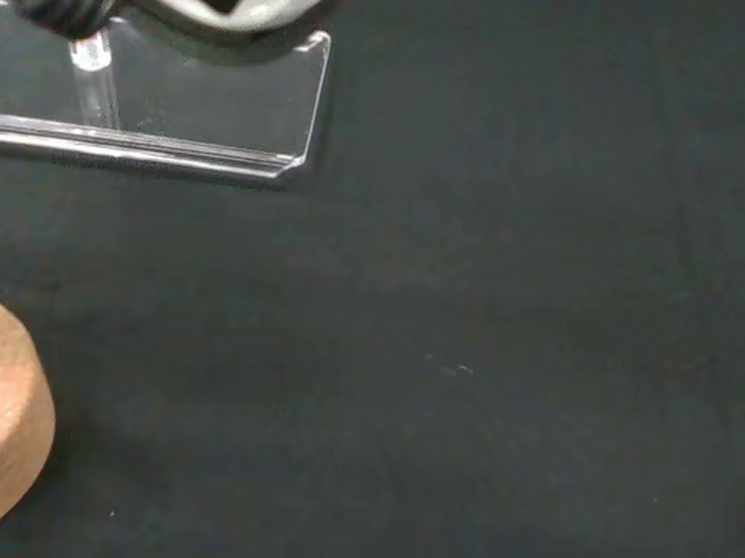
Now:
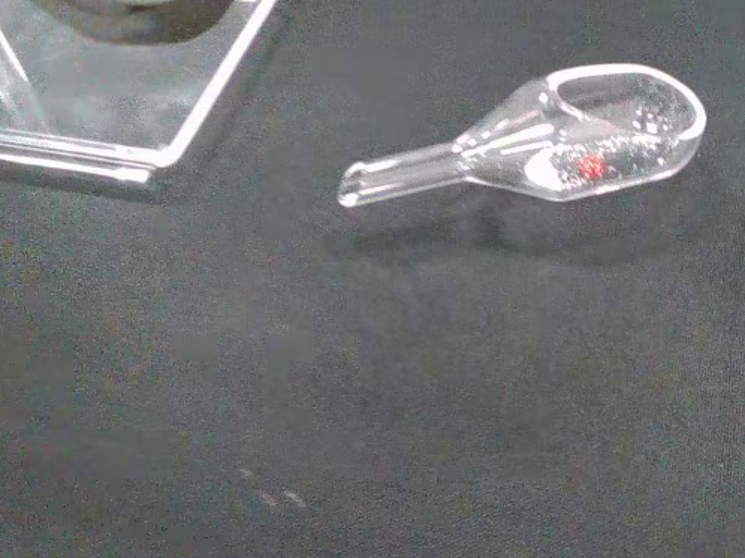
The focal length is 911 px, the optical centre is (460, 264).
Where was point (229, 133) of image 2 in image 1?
[335, 144]
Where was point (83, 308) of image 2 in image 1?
[273, 265]
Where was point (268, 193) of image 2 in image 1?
[381, 185]
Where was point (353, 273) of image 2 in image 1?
[462, 237]
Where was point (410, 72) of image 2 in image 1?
[453, 103]
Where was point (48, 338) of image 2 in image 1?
[256, 286]
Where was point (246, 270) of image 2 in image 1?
[385, 236]
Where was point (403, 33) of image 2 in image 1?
[437, 76]
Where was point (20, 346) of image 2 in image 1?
[235, 291]
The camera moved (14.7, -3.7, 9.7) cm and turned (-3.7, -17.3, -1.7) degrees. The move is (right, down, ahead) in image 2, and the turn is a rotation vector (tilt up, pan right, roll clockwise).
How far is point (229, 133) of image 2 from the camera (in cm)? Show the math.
In image 1: (335, 144)
Lens distortion: small
Without the rotation = (335, 144) rotated by (3.7, 17.3, 1.7) degrees = (617, 83)
Parallax in x = 617 - 229 = 388 px
Pixels from centre = 617 - 460 = 157 px
Depth = (focal length × move right - pixels from centre × move ahead) / parallax = (911 × 14.7 - 157 × 9.7) / 388 = (13391.7 - 1522.9) / 388 = 11868.8 / 388 = 30.6 cm
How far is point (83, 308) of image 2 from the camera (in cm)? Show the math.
In image 1: (273, 265)
Lens distortion: small
Without the rotation = (273, 265) rotated by (3.7, 17.3, 1.7) degrees = (552, 205)
Parallax in x = 552 - 83 = 469 px
Pixels from centre = 552 - 460 = 92 px
Depth = (focal length × move right - pixels from centre × move ahead) / parallax = (911 × 14.7 - 92 × 9.7) / 469 = (13391.7 - 892.4) / 469 = 12499.3 / 469 = 26.7 cm
